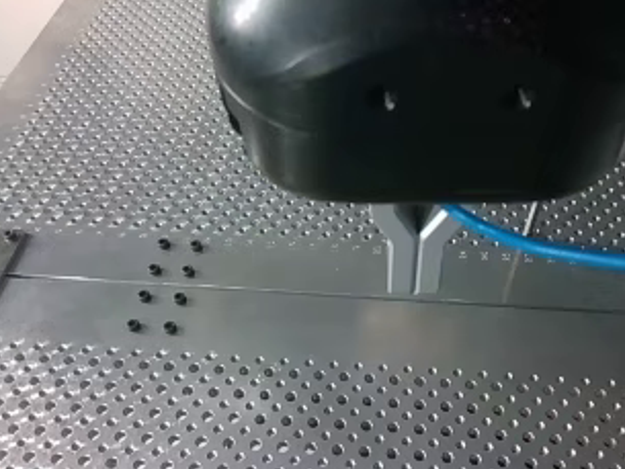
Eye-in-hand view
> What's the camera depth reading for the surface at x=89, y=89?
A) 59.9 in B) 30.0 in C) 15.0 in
B
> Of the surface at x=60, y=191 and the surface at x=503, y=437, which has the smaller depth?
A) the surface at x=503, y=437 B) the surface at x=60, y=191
A
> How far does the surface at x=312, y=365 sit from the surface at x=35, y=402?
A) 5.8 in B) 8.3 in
B
